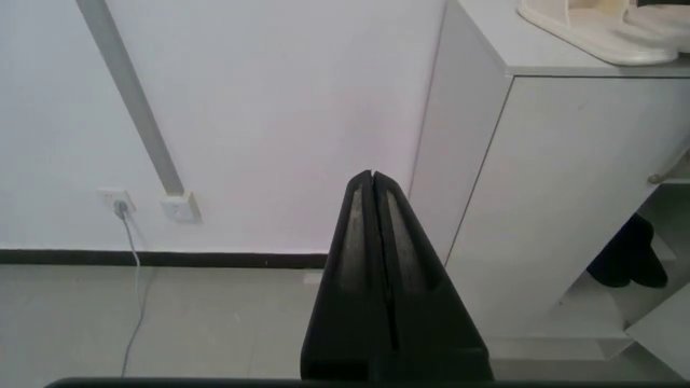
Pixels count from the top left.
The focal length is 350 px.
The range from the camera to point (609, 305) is eighty-six centimetres.
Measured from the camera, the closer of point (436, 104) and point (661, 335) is point (436, 104).
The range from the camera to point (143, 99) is sixty-eight centimetres.
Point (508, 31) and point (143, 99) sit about sixty-four centimetres from each other.
